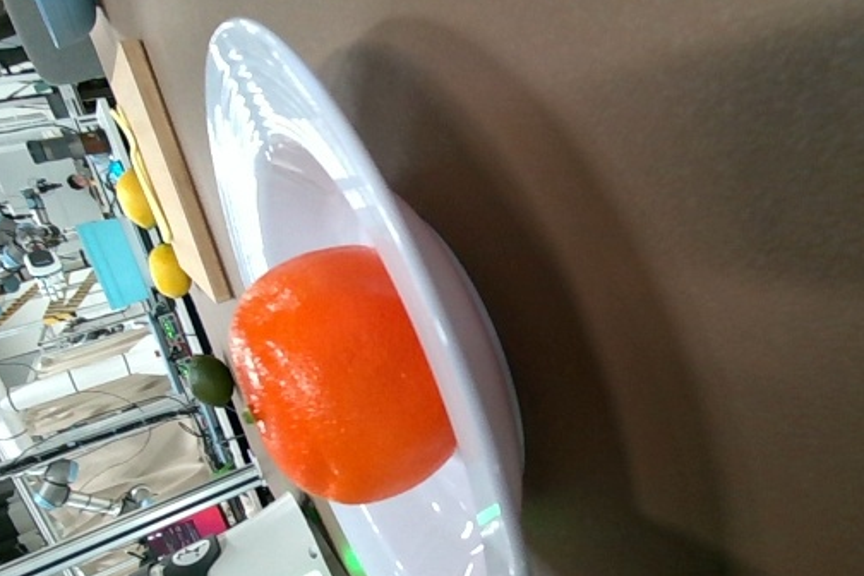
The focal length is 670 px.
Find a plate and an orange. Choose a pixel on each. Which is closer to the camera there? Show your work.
Plate: at (439, 547), depth ≈ 23.3 cm
Orange: at (328, 359), depth ≈ 16.5 cm
Depths: 16.5 < 23.3
Closer: orange
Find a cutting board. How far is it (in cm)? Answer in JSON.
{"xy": [134, 84], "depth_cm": 58.5}
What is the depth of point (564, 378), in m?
0.16
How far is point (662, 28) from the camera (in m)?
0.10
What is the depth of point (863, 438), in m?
0.09
